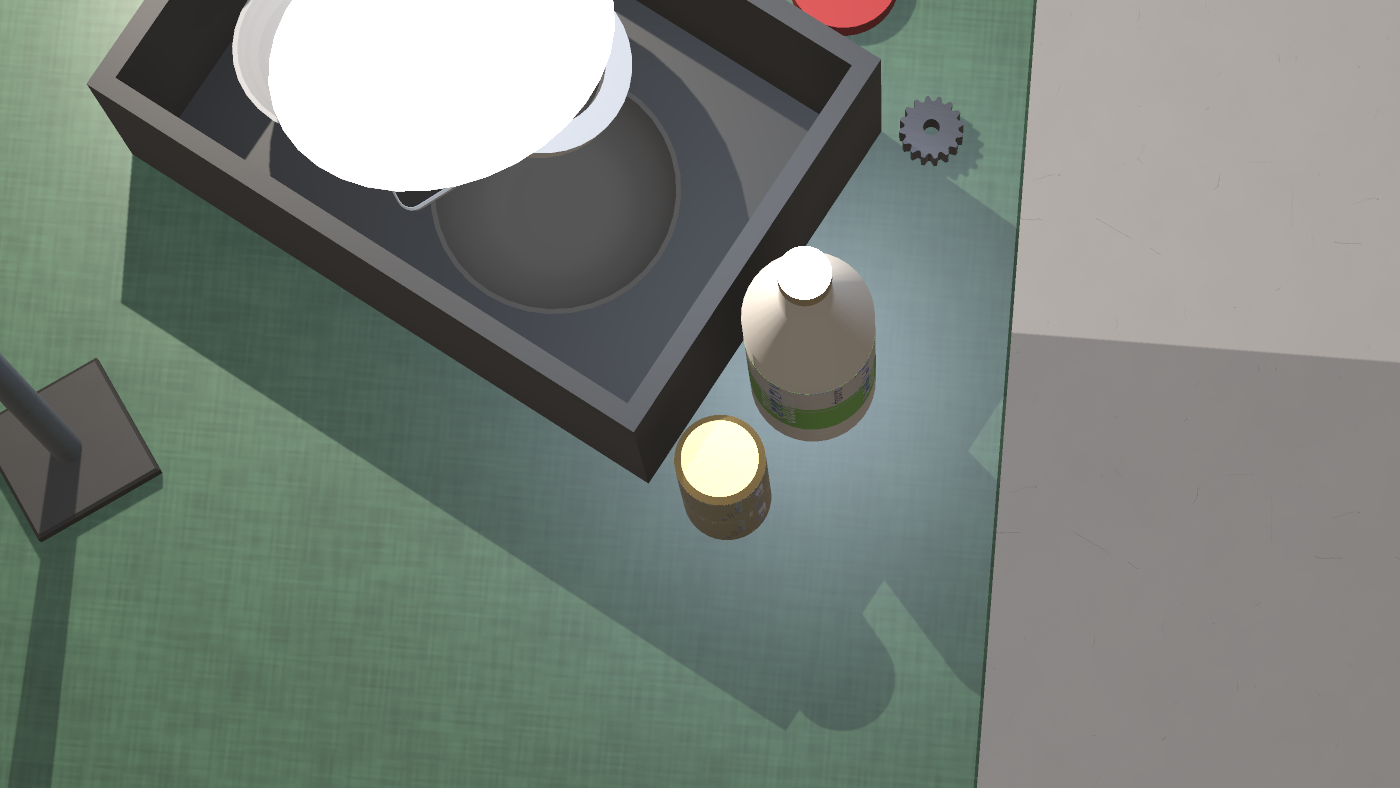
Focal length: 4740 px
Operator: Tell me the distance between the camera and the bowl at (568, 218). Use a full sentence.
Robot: The distance from the camera to the bowl at (568, 218) is 2.89 m.
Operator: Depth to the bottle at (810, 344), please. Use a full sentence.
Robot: Seen from the camera, the bottle at (810, 344) lies at a depth of 2.65 m.
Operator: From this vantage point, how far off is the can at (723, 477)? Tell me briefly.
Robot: The camera depth at the can at (723, 477) is 2.73 m.
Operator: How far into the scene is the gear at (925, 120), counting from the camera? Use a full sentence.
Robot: Along the camera's viewing axis, the gear at (925, 120) is 2.88 m out.
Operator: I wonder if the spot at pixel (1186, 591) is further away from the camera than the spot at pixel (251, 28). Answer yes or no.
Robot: Yes.
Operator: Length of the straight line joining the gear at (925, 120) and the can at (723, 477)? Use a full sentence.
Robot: The gear at (925, 120) and the can at (723, 477) are 0.29 m apart.
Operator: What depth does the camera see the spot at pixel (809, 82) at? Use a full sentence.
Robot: Along the camera's viewing axis, the spot at pixel (809, 82) is 2.84 m out.
